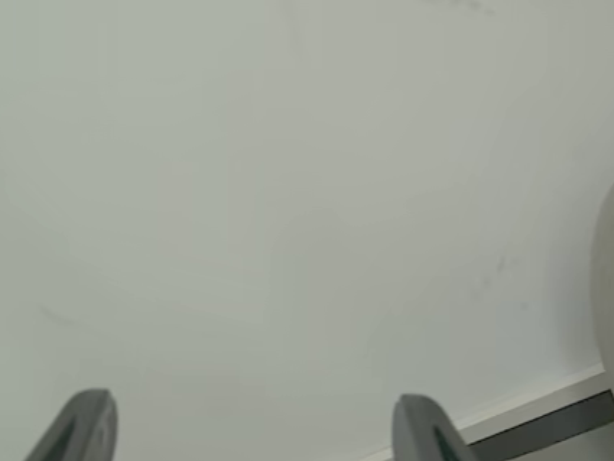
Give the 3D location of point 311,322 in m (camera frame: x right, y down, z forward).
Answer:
(0.002, 0.085, 0.647)

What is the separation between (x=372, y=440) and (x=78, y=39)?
45.7 centimetres

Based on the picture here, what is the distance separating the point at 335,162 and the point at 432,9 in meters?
0.129

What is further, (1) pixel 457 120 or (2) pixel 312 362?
(2) pixel 312 362

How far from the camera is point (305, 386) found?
67.8 centimetres

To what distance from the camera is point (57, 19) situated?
54.3 centimetres

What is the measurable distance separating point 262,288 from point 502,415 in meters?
0.270

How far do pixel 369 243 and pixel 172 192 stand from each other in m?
0.172

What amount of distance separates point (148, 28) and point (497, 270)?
1.138 feet

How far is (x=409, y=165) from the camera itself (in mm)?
587

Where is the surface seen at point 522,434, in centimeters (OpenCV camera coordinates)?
(21.6, 20.4, 69.5)

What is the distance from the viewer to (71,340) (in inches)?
25.77

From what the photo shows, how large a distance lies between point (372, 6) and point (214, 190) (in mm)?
183

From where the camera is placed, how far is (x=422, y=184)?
59.4cm

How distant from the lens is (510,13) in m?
0.543

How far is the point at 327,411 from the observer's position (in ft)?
2.264

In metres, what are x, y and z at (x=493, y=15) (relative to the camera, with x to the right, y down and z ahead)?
(0.130, -0.150, 0.543)

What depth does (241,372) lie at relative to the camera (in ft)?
2.199

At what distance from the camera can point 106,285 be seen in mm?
631
